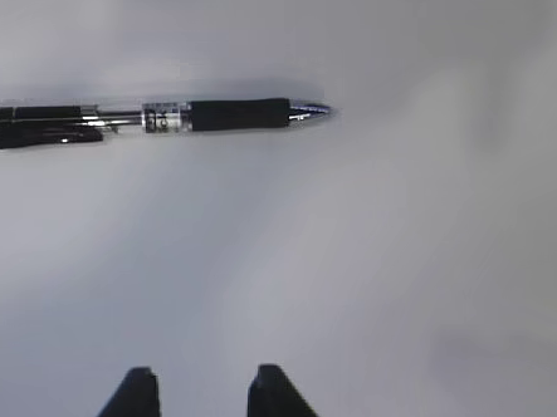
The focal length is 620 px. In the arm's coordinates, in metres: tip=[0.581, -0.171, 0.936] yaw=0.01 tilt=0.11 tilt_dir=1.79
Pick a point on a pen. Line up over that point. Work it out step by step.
Pen: at (0, 127)
Going straight down, the gripper lands at: (201, 209)
Gap right in the image ≈ -0.078 m
Gap up in the image ≈ 0.034 m
Image right, in the arm's axes = (cos(yaw), sin(yaw)) = (cos(0.01), sin(0.01)) = (1.000, 0.010)
Image up, in the arm's axes = (-sin(yaw), cos(yaw)) = (-0.010, 1.000)
Move = gap right × image right + gap up × image up = -0.078 × (1.000, 0.010) + 0.034 × (-0.010, 1.000) = (-0.078, 0.033) m
New position = tip + move = (0.581, -0.171) + (-0.078, 0.033) = (0.503, -0.138) m
Length of the move = √((-0.078)² + 0.033²) = 0.085 m
Lined up before moving (within 0.02 m)? 0.085 ≥ 0.02, so no
